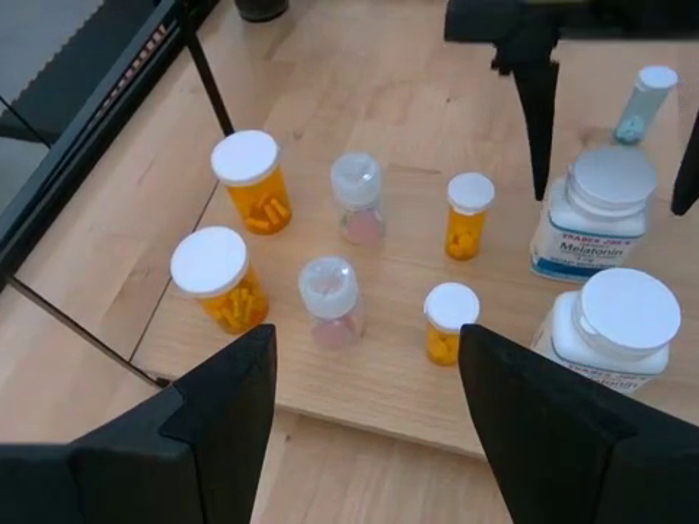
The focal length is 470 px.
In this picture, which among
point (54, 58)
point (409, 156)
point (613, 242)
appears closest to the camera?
point (613, 242)

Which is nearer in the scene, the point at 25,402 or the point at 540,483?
the point at 540,483

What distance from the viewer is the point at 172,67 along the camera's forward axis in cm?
56.1

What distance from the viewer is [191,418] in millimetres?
62

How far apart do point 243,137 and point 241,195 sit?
4.0cm

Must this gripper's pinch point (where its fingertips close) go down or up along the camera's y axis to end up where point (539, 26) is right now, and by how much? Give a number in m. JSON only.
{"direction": "up", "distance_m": 0.124}

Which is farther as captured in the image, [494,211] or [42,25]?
[42,25]

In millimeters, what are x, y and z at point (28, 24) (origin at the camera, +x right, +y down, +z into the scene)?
(-1688, -1253, 2369)

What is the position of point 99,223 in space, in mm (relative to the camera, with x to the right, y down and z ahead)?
(-241, -37, 439)

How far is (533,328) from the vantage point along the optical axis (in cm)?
29.5

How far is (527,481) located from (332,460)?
0.824 ft

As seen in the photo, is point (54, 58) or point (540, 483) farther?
point (54, 58)

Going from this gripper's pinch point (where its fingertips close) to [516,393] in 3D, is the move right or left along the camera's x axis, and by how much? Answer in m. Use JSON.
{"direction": "right", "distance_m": 0.024}

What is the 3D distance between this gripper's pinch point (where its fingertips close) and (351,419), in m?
0.181

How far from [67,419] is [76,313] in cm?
9.1

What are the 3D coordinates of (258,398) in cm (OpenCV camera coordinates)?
(-1.7, 2.5, 8.6)

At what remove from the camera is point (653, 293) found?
0.211 metres

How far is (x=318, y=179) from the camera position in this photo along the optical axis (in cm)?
37.9

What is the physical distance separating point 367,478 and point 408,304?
0.114 metres

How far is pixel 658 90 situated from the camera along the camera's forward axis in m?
0.374

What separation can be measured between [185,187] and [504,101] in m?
0.322

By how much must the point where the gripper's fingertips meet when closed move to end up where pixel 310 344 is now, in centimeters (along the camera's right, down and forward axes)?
(-2.9, 3.3, 19.4)

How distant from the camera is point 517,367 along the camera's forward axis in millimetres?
82

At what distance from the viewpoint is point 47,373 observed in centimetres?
36.1

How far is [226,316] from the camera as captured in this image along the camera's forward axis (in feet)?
0.952

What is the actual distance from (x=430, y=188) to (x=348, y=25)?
12.24 inches

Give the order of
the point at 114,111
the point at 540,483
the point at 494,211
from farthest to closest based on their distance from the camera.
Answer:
the point at 114,111
the point at 494,211
the point at 540,483
